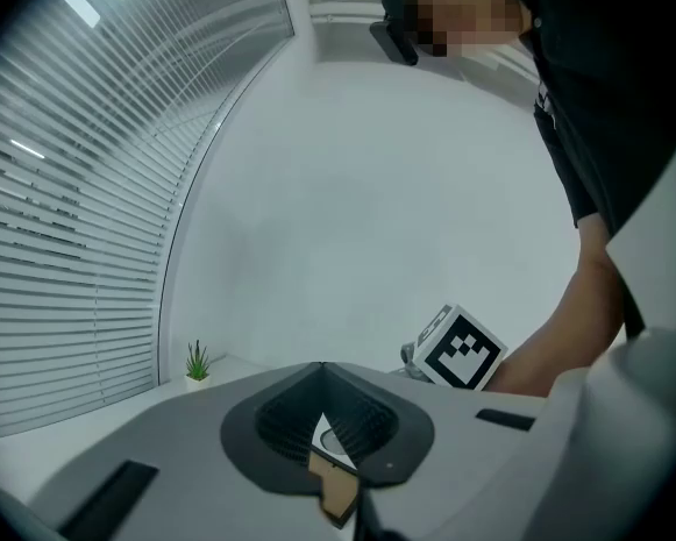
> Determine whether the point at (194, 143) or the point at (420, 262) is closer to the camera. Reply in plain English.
Comparing the point at (194, 143) with the point at (420, 262), the nearer to the camera is the point at (194, 143).
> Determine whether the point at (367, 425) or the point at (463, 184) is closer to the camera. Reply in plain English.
Comparing the point at (367, 425) with the point at (463, 184), the nearer to the camera is the point at (367, 425).
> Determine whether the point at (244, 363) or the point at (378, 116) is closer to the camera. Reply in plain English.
Comparing the point at (244, 363) with the point at (378, 116), the nearer to the camera is the point at (244, 363).
